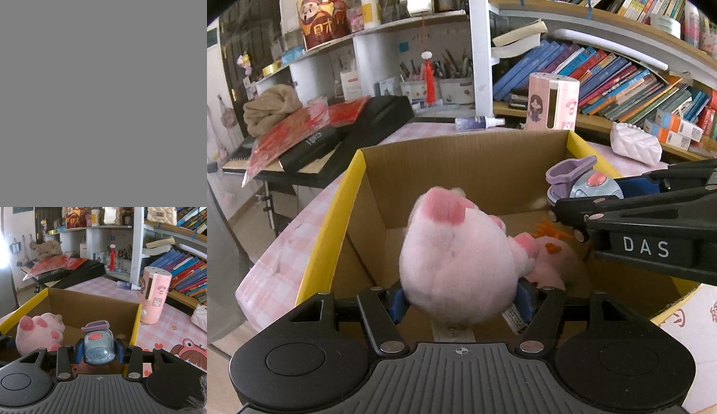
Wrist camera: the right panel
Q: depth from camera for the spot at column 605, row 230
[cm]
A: 9.0 cm.
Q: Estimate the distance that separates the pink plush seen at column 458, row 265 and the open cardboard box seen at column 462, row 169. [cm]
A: 16.6 cm.
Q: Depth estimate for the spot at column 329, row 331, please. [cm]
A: 6.1 cm.
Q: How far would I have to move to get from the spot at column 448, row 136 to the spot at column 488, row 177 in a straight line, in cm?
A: 6.6 cm.
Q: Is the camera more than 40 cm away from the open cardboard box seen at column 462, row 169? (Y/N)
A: N.
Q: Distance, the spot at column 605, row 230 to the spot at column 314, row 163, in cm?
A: 55.5 cm.
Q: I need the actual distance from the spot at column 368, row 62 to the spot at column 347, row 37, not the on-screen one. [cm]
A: 12.4 cm.
